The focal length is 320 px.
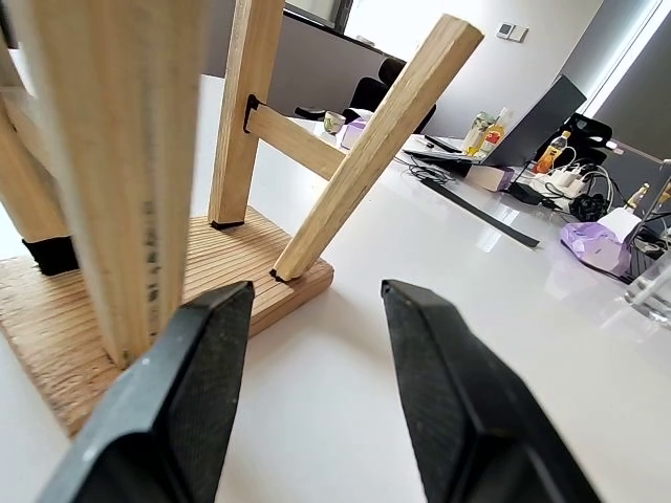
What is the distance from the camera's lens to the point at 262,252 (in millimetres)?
265

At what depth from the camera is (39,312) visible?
171 millimetres

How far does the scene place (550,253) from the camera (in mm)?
618

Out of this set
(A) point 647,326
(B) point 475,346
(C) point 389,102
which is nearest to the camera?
(B) point 475,346

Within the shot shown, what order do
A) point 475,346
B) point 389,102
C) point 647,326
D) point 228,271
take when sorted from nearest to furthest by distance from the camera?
point 475,346, point 389,102, point 228,271, point 647,326

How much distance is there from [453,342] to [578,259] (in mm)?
754

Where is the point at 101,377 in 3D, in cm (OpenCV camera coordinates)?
(-11.0, 5.2, 15.3)

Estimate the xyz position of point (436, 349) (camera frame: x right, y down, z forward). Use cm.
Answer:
(2.1, 1.6, 6.4)

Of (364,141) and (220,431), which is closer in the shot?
(220,431)

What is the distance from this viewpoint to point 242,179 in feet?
0.828

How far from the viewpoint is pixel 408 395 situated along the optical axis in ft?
0.260

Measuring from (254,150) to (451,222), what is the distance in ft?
1.396

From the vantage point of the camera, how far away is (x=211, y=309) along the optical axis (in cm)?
7.3

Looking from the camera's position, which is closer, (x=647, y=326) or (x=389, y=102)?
(x=389, y=102)

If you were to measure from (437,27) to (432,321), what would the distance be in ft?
0.484

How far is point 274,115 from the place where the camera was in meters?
0.217

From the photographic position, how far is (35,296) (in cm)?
17.8

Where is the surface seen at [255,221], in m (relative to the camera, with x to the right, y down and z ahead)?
(-0.070, -0.045, 0.299)

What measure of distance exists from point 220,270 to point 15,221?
0.116 m

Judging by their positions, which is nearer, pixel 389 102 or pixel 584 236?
pixel 389 102

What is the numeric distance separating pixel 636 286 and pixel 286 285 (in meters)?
0.663

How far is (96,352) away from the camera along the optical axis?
0.534 ft

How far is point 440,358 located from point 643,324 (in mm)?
649
